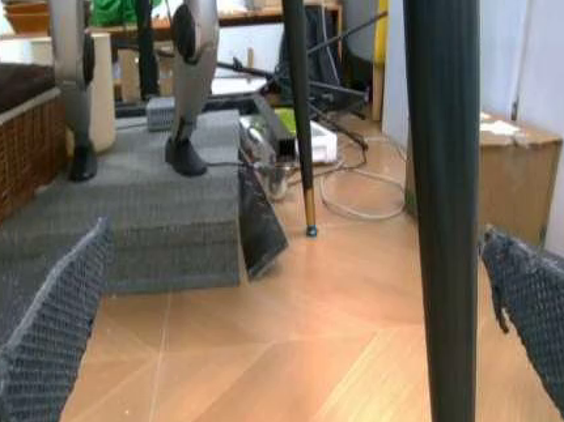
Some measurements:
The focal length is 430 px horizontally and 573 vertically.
depth order point (518, 214) vs point (474, 26) - farther = point (518, 214)
point (115, 96) distance from lens (metres) = 2.13
depth to point (210, 146) (metres) = 1.35
farther from lens, point (71, 77) or point (117, 46) = point (117, 46)
point (387, 174) z-depth (metres) = 1.45
